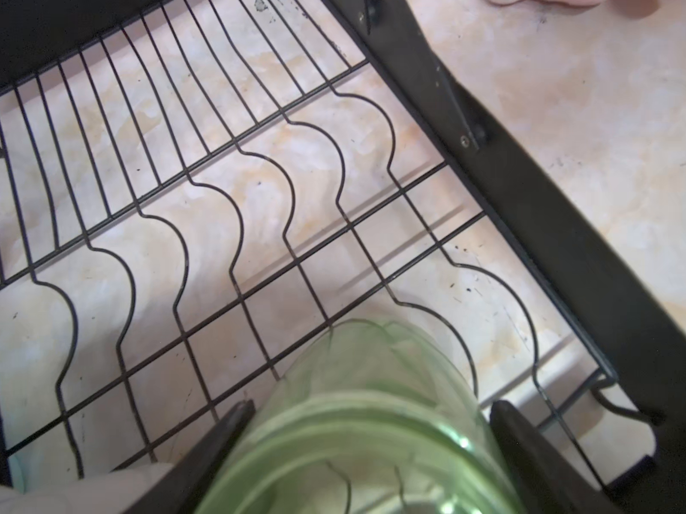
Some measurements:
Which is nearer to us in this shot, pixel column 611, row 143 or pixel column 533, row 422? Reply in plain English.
It looks like pixel column 533, row 422 is nearer.

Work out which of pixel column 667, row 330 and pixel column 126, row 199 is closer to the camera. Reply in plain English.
It's pixel column 667, row 330.

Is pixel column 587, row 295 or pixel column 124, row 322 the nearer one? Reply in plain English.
Looks like pixel column 587, row 295.

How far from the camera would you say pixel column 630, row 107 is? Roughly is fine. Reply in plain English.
I'd say 18 centimeters.

